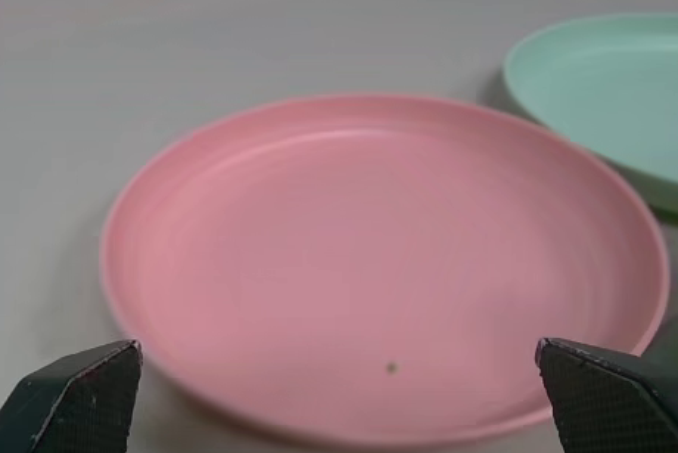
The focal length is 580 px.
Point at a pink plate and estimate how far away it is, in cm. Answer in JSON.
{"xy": [348, 269], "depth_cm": 21.7}
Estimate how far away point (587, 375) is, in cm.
8.7
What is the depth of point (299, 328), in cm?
19.7
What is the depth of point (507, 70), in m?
0.296
